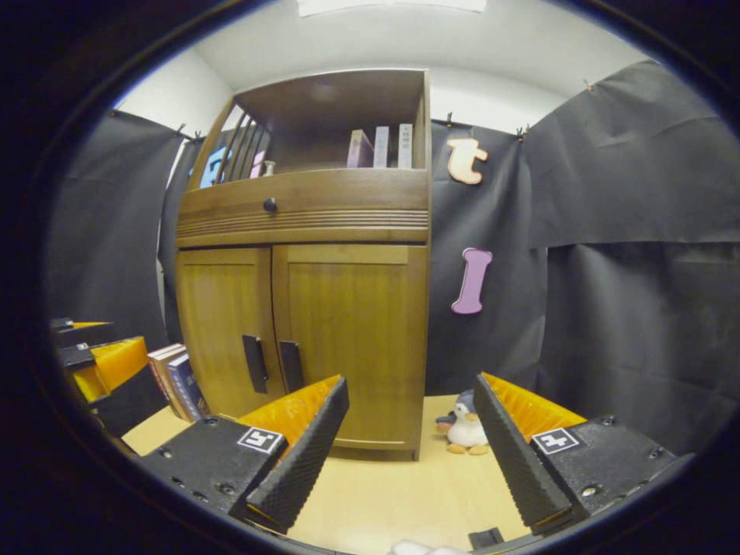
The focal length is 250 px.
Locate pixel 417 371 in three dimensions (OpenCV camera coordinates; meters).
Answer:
(0.083, 0.201, 0.421)

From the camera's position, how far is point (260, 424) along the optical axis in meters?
0.086

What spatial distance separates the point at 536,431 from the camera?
0.214 ft

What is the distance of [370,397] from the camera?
1.440 feet

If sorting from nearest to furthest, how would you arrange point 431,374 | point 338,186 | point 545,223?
point 338,186 < point 545,223 < point 431,374

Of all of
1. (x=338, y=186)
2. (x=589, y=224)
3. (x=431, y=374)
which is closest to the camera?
(x=338, y=186)

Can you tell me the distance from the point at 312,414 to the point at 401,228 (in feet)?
1.163

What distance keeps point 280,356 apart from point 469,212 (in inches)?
35.37

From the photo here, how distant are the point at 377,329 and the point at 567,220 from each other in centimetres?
77.7

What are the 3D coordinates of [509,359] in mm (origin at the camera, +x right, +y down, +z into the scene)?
(602, 417, 899)

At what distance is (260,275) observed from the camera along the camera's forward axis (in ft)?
1.432

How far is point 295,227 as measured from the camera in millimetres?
419

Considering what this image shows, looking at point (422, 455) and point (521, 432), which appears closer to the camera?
point (521, 432)

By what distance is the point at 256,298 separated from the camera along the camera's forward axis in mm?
442

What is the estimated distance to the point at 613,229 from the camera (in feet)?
1.362

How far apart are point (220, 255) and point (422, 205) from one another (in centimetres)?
41.1

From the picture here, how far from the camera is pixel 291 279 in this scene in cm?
43.0

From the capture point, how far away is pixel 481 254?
0.912 metres

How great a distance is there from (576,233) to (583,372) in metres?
0.532

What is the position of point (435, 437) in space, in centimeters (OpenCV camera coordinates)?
(17.0, 54.1, 56.5)

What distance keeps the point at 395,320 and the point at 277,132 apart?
3.061 ft

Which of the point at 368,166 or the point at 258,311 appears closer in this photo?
the point at 258,311

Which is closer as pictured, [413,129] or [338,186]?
[338,186]
